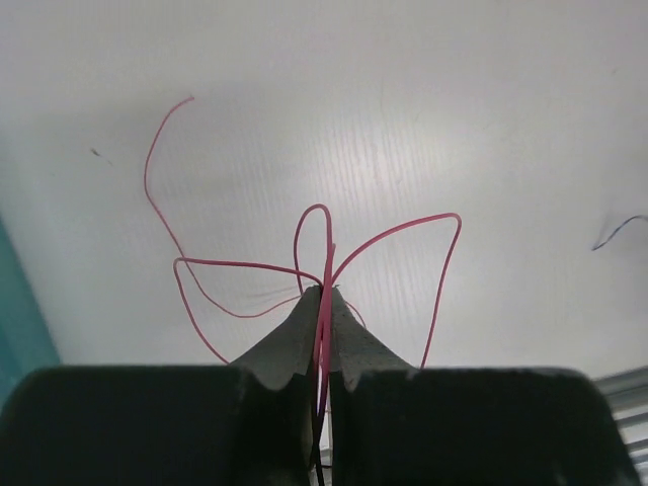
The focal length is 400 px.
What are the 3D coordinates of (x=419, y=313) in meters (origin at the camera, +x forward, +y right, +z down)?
(0.328, 0.077, 0.053)

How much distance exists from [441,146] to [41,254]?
1.003 ft

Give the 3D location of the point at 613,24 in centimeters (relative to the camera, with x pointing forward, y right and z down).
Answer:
(29.7, 21.7, -17.0)

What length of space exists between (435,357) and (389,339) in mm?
46

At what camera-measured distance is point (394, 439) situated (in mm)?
30

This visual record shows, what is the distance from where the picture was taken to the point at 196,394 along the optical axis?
1.27 inches

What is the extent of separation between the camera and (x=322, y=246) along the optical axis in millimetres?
306

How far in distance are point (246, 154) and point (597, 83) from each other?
0.276 metres

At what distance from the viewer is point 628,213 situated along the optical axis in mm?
331

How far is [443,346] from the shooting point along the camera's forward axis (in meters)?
0.337

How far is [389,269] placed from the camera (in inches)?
12.46

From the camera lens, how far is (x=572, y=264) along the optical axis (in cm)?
33.5

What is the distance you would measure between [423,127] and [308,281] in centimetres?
14.6

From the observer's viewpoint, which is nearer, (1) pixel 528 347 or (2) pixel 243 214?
(2) pixel 243 214

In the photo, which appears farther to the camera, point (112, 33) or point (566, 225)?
point (566, 225)

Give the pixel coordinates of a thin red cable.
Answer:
[444,266]

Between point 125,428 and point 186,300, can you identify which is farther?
point 186,300

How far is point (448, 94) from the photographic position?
294mm

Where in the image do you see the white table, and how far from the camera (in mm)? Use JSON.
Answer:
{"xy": [425, 91], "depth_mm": 291}
